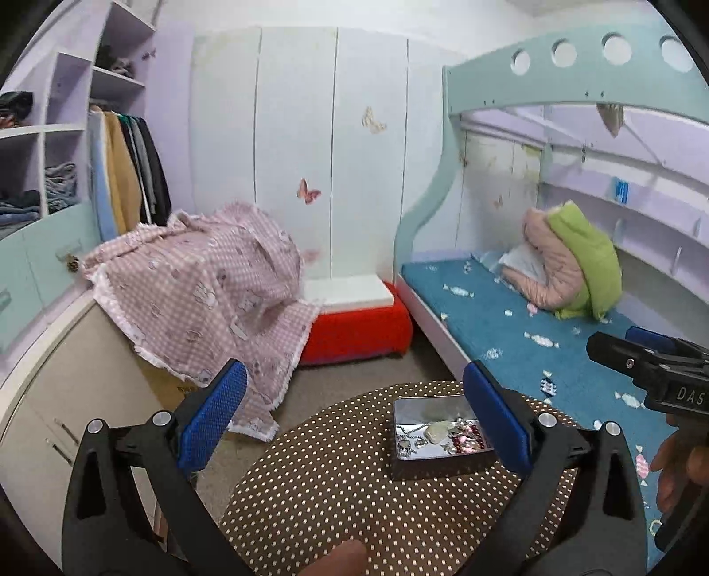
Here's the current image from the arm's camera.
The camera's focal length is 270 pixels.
(1) In terms of distance to the camera, which is greater: pixel (x=160, y=177) or pixel (x=183, y=259)?
Solution: pixel (x=160, y=177)
(2) Tell me the distance from the viewpoint to pixel (x=426, y=179). Answer in centimeters.
Solution: 143.7
(3) depth from camera for pixel (x=507, y=287)
Answer in centimeters.
Solution: 135.9
(4) dist pixel (x=426, y=179) to pixel (x=186, y=298) in centimeters?
Solution: 134.0
(5) Give an estimate of the distance between pixel (x=160, y=177) and pixel (x=394, y=90). Answer in centimeters.
Solution: 126.5
(6) depth of pixel (x=186, y=298)
Answer in centimeters.
Solution: 65.2
(7) Pixel (x=187, y=325) vs pixel (x=394, y=90): is the first one nearer the camera?
Solution: yes
(8) Calculate the distance from pixel (x=183, y=259) to pixel (x=507, y=287). Answer in centimeters.
Solution: 150.9
